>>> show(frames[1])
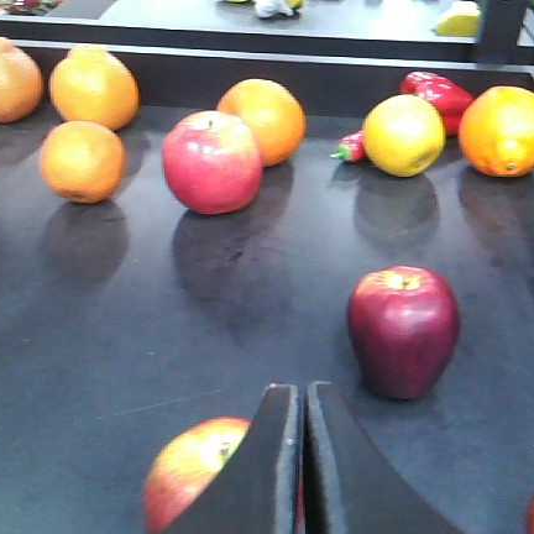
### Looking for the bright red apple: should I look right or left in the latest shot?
right

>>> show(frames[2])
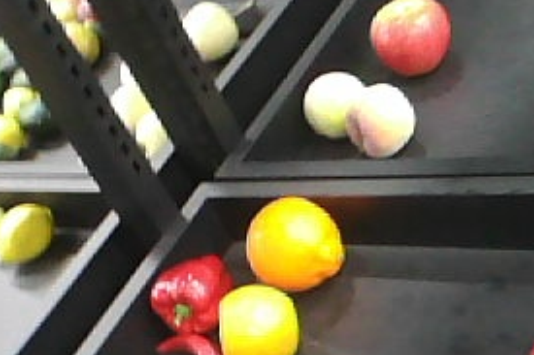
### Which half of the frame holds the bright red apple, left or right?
right

